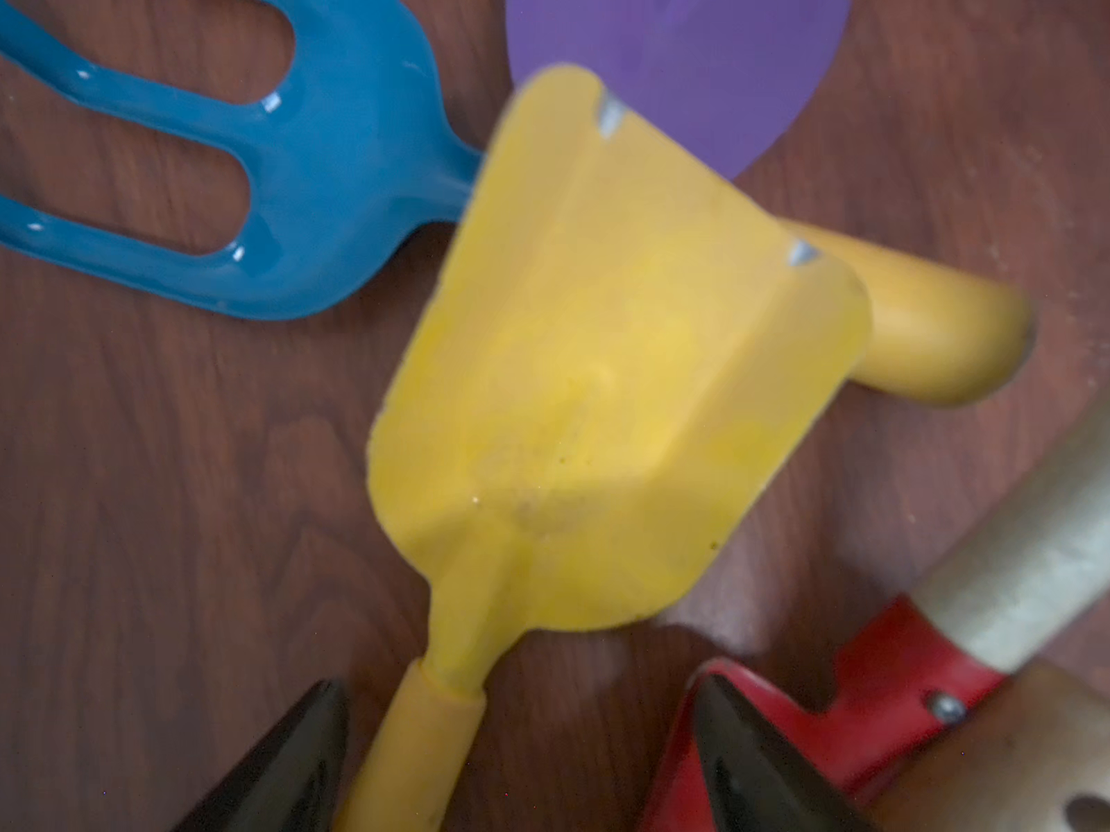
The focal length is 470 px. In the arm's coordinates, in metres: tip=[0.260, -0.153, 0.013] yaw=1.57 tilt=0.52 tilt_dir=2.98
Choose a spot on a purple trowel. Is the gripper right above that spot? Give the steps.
Purple trowel: at (715, 67)
Spot straight below the gripper: (521, 686)
Error right in the picture ≈ 0.039 m
Error up in the picture ≈ 0.118 m
Picture right, in the arm's axes = (cos(yaw), sin(yaw)) = (cos(1.57), sin(1.57)) = (0.001, 1.000)
Picture up, in the arm's axes = (-sin(yaw), cos(yaw)) = (-1.000, 0.001)
Move = error right × picture right + error up × picture up = 0.039 × (0.001, 1.000) + 0.118 × (-1.000, 0.001) = (-0.118, 0.039) m
Goal = tip + move = (0.260, -0.153) + (-0.118, 0.039) = (0.142, -0.114) m
Length of the move = √((-0.118)² + 0.039²) = 0.124 m
Lined up (within 0.02 m)? 0.124 ≥ 0.02, so no
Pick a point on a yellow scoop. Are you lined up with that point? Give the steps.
Yellow scoop: at (641, 339)
Spot straight below the gripper: (521, 686)
Error right in the picture ≈ 0.017 m
Error up in the picture ≈ 0.062 m
Picture right, in the arm's axes = (cos(yaw), sin(yaw)) = (cos(1.57), sin(1.57)) = (0.001, 1.000)
Picture up, in the arm's axes = (-sin(yaw), cos(yaw)) = (-1.000, 0.001)
Move = error right × picture right + error up × picture up = 0.017 × (0.001, 1.000) + 0.062 × (-1.000, 0.001) = (-0.062, 0.017) m
Goal = tip + move = (0.260, -0.153) + (-0.062, 0.017) = (0.198, -0.136) m
Length of the move = √((-0.062)² + 0.017²) = 0.064 m
Lined up (within 0.02 m)? 0.064 ≥ 0.02, so no
